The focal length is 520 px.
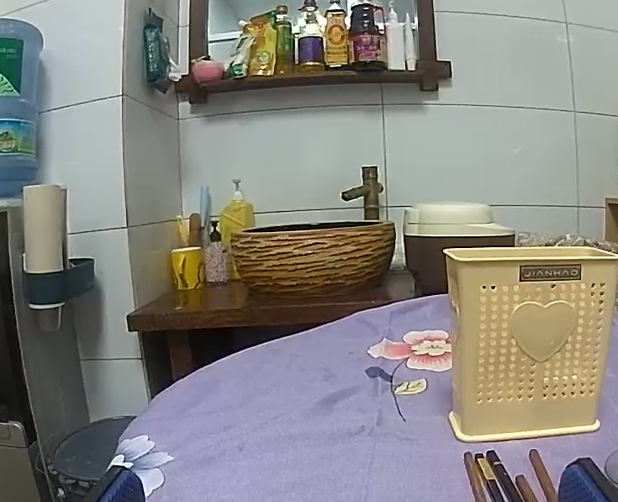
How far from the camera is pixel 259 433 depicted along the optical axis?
427 mm

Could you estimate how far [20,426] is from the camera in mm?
858

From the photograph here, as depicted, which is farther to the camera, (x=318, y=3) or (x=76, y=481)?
(x=318, y=3)

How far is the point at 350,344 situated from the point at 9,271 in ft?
2.134

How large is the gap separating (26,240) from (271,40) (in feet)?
2.746

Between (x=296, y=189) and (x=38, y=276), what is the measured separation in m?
0.782

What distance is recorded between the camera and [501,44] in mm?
1393

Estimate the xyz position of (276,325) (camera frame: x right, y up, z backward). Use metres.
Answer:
(-0.071, -0.159, -1.100)

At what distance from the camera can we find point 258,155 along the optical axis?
146.7 cm

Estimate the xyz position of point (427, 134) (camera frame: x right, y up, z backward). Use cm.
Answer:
(33.4, 34.2, -143.6)

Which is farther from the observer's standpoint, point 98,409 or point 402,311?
point 98,409

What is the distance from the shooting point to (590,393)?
37.8 centimetres

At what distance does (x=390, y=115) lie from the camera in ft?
4.711

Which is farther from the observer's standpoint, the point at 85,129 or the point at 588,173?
the point at 588,173

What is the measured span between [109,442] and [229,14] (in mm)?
1217

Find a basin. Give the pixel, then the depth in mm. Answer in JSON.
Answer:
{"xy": [314, 257], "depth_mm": 1048}

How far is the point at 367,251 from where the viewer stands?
108.7cm

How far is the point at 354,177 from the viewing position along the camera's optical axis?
145.7cm
